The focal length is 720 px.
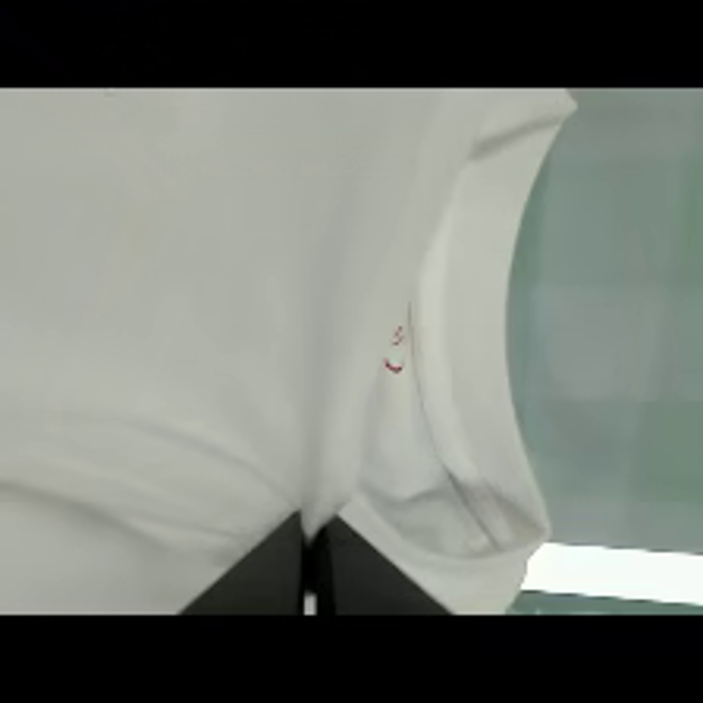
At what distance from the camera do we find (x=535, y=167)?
23.1cm

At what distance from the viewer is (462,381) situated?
0.263m

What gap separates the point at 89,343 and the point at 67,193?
5.4 centimetres

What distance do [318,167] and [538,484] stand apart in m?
0.145

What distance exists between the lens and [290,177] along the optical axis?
245 mm

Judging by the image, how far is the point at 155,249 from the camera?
0.848 ft

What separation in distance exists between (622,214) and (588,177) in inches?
0.67

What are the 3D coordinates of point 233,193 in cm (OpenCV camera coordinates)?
(-2.5, -6.9, 25.0)

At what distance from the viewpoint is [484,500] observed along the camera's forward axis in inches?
10.93

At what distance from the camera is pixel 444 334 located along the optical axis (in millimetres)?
258

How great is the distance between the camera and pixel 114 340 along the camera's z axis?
26.8 cm

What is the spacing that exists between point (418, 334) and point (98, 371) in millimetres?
120

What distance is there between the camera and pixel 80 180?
0.252 metres

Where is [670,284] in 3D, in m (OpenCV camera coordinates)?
(0.122, -0.036, 0.241)

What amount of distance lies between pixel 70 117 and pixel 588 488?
23.1 cm

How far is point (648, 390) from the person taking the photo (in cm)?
25.6

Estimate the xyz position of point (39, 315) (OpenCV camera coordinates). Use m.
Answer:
(-0.098, -0.028, 0.266)

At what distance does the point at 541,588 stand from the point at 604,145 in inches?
6.87
